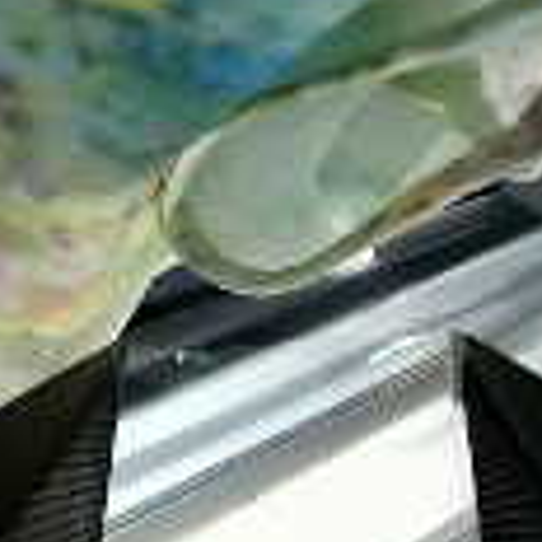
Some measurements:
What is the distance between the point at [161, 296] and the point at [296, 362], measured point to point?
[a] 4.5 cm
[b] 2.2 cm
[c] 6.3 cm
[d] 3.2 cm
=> [c]
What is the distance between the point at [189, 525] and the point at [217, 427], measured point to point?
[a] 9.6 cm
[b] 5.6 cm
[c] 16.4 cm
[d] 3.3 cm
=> [d]
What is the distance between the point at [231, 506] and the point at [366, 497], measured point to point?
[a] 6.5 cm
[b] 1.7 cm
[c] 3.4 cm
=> [a]
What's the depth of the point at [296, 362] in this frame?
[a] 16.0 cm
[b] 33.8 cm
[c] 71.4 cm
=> [b]
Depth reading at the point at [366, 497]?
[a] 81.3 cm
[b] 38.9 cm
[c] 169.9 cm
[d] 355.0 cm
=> [b]
